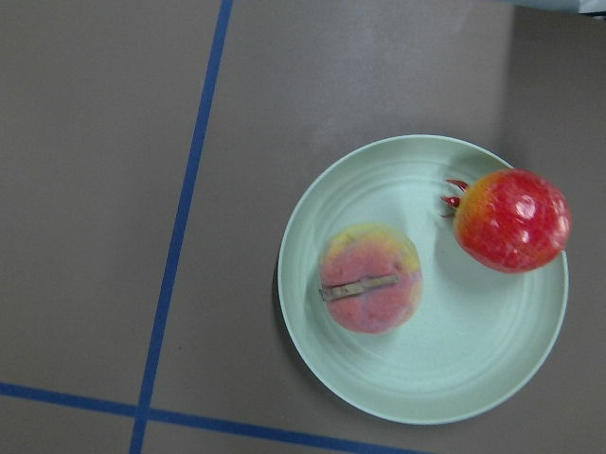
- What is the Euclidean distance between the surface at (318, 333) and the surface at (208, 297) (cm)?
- 9.7cm.
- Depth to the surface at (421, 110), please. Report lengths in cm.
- 38.2cm.
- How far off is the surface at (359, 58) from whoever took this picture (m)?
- 0.386m.
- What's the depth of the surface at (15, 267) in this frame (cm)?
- 37.0cm.
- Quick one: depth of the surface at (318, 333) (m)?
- 0.356m.
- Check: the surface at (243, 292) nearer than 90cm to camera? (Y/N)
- Y.
